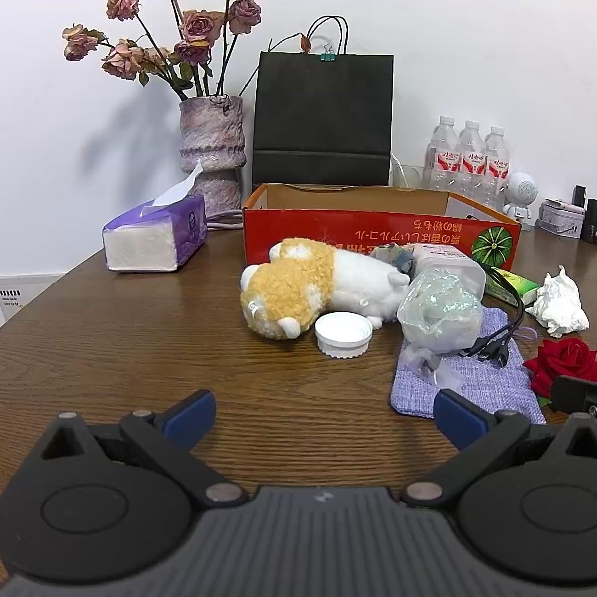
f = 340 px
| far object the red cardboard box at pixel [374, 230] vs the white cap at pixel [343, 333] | red cardboard box |
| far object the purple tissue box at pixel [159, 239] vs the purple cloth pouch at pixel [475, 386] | purple tissue box |
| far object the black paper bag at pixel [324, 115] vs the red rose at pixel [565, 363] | black paper bag |
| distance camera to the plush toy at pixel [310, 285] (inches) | 9.9 |
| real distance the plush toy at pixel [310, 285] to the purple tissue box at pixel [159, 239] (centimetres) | 21.9 |
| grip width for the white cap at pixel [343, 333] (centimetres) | 4.1 |
